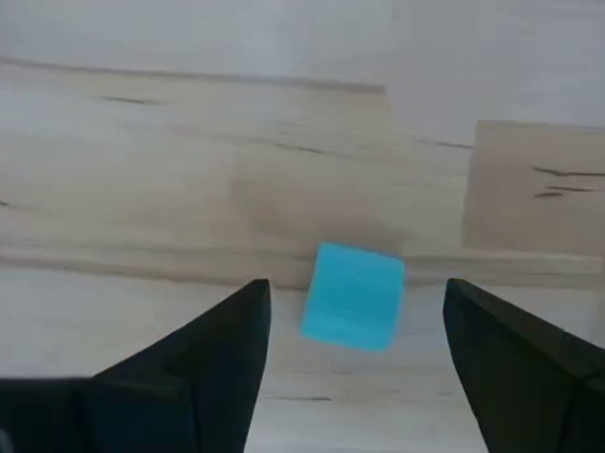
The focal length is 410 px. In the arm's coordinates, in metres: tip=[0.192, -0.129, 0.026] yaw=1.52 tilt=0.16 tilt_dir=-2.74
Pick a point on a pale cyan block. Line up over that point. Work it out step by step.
Pale cyan block: pixel (351, 298)
Where the gripper would land: (358, 260)
Error right in the image ~ -0.001 m
Error up in the image ~ -0.012 m
Image right, in the arm's axes = (cos(yaw), sin(yaw)) = (cos(1.52), sin(1.52)) = (0.051, 0.999)
Image up, in the arm's axes = (-sin(yaw), cos(yaw)) = (-0.999, 0.051)
Move = error right * image right + error up * image up = -0.001 * (0.051, 0.999) + (-0.012) * (-0.999, 0.051) = (0.012, -0.002) m
New position = tip + move = (0.192, -0.129) + (0.012, -0.002) = (0.204, -0.131) m
Length of the move = sqrt(0.012**2 + (-0.002)**2) = 0.012 m
Lined up before the move (within 0.02 m)? 0.012 < 0.02, so yes
